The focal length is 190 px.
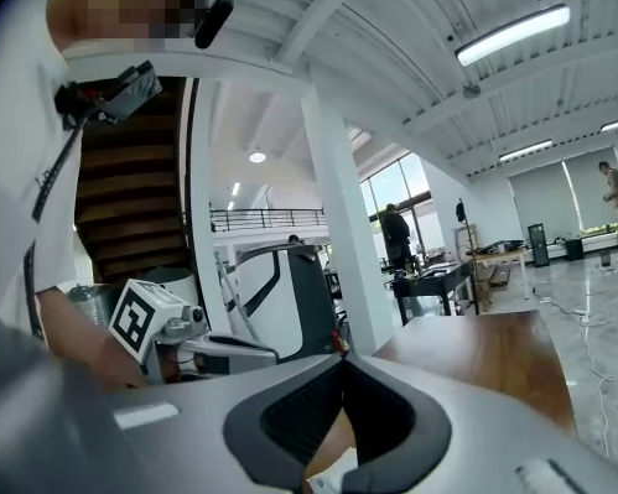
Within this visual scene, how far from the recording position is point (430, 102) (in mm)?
1823

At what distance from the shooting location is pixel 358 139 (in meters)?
6.138

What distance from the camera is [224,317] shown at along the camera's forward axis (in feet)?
3.043

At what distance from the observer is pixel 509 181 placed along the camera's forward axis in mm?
3072

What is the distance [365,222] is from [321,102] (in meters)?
1.073

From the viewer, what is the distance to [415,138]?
2.442 metres

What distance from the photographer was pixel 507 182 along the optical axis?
3.105m

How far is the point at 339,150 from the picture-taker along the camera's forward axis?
1307 millimetres

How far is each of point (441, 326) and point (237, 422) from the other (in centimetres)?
88.6

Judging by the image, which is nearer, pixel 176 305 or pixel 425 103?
pixel 176 305

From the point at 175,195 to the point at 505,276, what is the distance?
571.1 cm

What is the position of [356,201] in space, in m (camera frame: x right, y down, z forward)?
(0.319, -0.323, 1.257)

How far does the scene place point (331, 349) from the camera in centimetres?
133.1

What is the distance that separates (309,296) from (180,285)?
1073 millimetres

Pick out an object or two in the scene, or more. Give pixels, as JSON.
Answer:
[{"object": "pack", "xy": [322, 492]}]

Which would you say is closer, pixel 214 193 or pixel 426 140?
pixel 426 140

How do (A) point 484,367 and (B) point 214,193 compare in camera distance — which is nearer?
(A) point 484,367

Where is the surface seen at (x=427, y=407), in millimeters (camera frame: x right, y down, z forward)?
(48, 69, 52)
